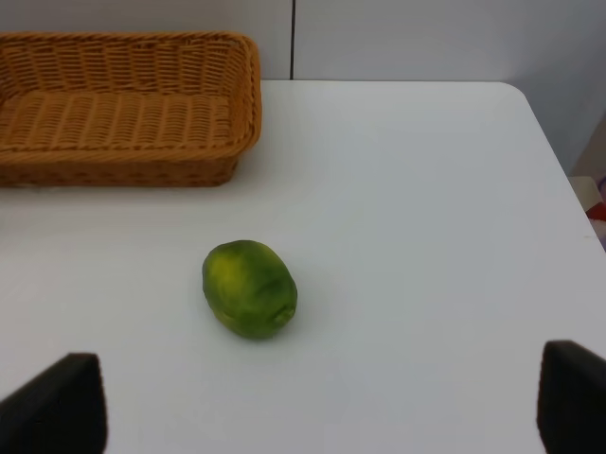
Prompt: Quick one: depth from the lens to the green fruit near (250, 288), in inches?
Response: 15.4 inches

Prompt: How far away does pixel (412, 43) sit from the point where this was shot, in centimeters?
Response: 65.6 centimeters

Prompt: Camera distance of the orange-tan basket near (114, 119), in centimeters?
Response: 59.3 centimeters

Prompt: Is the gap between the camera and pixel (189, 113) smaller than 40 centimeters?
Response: no

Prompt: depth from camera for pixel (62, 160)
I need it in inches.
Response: 18.5 inches

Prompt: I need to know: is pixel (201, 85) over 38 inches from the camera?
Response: no

